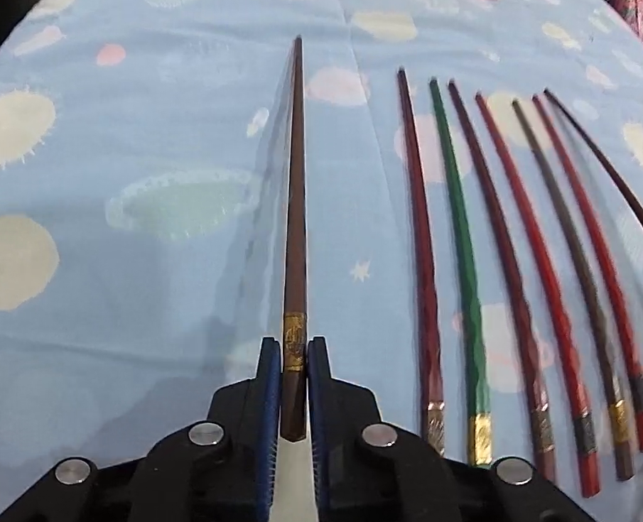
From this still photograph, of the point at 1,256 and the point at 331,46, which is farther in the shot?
the point at 331,46

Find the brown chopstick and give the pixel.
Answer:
[294,230]

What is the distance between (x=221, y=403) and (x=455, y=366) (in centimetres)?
11.3

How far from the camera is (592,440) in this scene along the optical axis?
0.161 m

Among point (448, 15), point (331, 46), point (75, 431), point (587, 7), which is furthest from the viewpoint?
point (587, 7)

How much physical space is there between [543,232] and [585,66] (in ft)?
0.757

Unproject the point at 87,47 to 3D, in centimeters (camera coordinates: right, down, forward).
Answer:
(-15.2, -13.9, 23.1)

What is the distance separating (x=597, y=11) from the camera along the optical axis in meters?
0.428

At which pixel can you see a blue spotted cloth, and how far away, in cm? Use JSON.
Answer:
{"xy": [165, 173], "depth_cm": 19.5}

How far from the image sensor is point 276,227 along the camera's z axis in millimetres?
192

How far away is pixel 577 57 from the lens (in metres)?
0.327

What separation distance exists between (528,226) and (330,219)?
10.8 centimetres

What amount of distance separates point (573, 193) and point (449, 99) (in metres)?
0.099

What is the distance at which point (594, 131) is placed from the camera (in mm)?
273

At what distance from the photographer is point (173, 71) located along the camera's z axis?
0.229 m

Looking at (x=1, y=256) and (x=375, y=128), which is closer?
(x=1, y=256)

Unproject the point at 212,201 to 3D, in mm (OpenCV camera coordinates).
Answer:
(-49, -27, 192)

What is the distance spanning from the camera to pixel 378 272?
19.0cm

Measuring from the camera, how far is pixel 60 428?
5.31 inches
